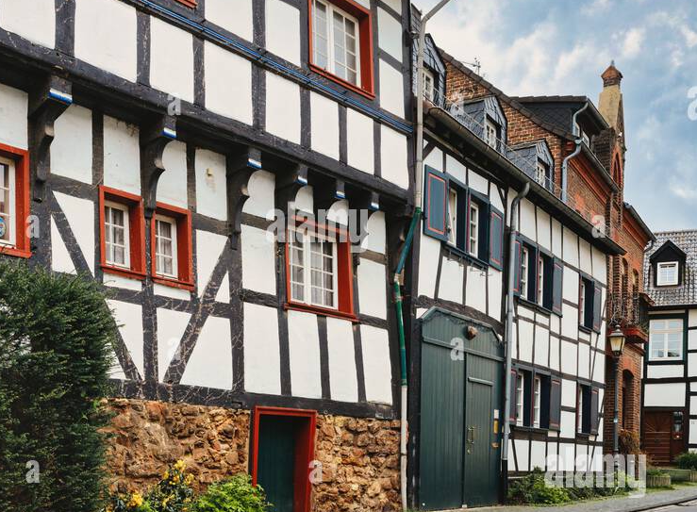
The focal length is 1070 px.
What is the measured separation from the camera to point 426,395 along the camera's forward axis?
17.3m

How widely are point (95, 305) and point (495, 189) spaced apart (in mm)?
12381

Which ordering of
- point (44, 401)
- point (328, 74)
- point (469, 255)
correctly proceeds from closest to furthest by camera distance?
point (44, 401) → point (328, 74) → point (469, 255)

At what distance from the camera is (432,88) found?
2004 cm

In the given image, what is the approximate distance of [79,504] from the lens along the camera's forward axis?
9.58 m

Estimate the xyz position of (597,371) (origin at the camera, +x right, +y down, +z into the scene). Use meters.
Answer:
(6.48, 3.00, 28.12)

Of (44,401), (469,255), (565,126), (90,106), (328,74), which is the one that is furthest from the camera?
(565,126)

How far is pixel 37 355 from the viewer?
9210 millimetres

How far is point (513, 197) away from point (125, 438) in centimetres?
1234

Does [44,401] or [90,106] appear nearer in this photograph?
[44,401]

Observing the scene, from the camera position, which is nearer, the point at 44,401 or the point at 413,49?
the point at 44,401

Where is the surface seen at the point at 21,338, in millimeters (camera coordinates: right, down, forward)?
(-2829, 709, 9185)

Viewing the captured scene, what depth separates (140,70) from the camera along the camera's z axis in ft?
38.5

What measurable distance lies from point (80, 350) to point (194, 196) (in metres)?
3.67

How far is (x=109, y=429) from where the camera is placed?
36.7ft

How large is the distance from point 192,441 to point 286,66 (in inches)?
198

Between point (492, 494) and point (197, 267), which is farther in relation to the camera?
point (492, 494)

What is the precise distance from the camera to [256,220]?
45.4 ft

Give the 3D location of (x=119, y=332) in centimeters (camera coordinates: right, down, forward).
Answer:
(-245, 82, 1140)

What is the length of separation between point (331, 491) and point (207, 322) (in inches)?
137

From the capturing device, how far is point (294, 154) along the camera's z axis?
13959 millimetres

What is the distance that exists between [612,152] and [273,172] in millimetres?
22011

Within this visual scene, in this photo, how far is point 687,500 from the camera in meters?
21.9
